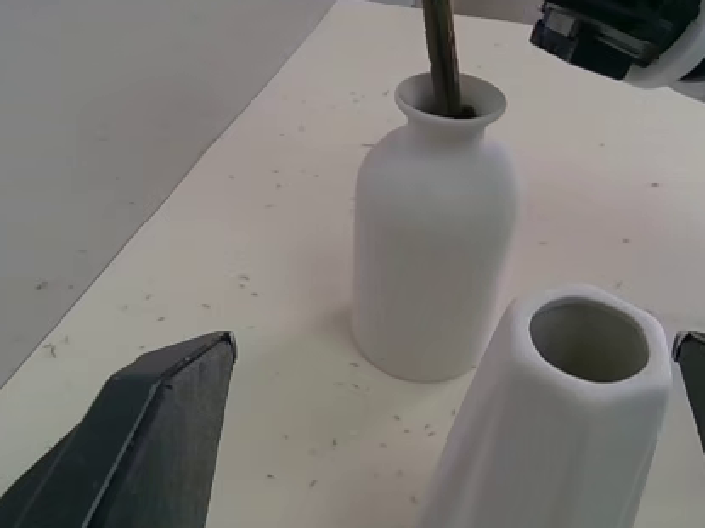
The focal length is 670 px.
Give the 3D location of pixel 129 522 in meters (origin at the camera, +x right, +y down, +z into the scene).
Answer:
(-0.022, 0.025, 0.065)

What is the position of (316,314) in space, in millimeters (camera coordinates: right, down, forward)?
(-19, 28, 357)

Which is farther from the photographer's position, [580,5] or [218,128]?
[218,128]

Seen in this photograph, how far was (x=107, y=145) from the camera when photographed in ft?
1.606

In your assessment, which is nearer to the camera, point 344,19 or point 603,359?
point 603,359

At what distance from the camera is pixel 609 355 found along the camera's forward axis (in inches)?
6.67

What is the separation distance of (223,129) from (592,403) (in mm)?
417

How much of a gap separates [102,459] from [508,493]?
0.127 m

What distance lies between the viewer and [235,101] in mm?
549

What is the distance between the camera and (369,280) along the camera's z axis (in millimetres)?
301

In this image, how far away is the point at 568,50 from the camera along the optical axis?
254 mm

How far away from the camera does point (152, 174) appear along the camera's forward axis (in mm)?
462

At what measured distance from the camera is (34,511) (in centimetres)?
6.1

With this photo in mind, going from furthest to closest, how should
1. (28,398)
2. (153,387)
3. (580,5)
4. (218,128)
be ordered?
(218,128), (28,398), (580,5), (153,387)

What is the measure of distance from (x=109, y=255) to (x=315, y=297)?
125 millimetres

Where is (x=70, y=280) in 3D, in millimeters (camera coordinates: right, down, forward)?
(-156, 10, 378)

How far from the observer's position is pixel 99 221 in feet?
1.377

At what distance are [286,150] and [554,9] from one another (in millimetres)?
281

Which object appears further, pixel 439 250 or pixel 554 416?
pixel 439 250

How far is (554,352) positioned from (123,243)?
0.981ft

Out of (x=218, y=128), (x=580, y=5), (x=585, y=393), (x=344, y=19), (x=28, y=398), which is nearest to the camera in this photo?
(x=585, y=393)

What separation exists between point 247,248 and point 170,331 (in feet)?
0.251

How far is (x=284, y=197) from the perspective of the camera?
0.445 m
